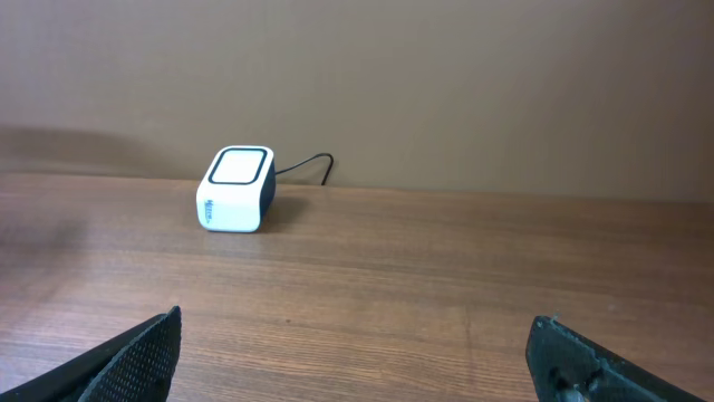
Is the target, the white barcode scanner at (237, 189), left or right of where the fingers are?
Left
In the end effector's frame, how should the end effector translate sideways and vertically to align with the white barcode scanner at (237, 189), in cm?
15.9 cm left, then 11.7 cm down
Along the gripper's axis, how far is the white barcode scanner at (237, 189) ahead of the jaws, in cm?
Approx. 37.3 cm
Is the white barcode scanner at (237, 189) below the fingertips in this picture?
No
